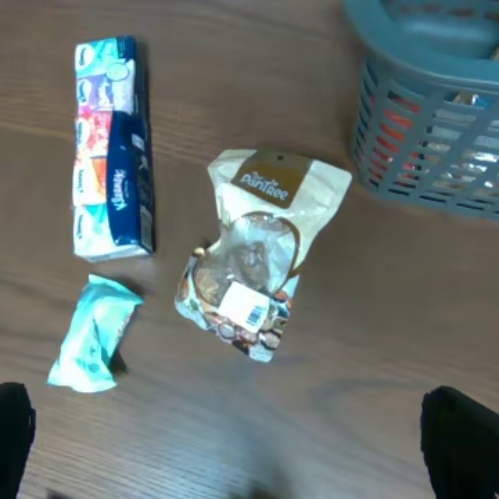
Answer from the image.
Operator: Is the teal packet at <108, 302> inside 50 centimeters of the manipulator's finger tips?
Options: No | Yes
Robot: Yes
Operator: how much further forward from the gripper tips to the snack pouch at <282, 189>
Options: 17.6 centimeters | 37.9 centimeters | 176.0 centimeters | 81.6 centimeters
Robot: 37.9 centimeters
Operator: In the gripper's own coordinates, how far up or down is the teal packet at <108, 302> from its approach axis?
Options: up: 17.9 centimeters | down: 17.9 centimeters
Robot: down: 17.9 centimeters
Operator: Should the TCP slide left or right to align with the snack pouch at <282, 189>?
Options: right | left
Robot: right
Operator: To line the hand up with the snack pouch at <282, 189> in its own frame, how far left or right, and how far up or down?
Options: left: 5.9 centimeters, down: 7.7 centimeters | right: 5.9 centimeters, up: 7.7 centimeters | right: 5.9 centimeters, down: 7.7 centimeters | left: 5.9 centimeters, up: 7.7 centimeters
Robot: right: 5.9 centimeters, down: 7.7 centimeters
